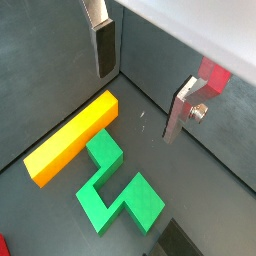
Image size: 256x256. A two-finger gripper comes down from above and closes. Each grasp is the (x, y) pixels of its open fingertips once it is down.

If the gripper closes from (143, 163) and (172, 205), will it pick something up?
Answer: No

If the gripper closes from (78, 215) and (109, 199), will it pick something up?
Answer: Yes

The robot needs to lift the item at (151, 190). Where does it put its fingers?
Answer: [[83, 223], [106, 197]]

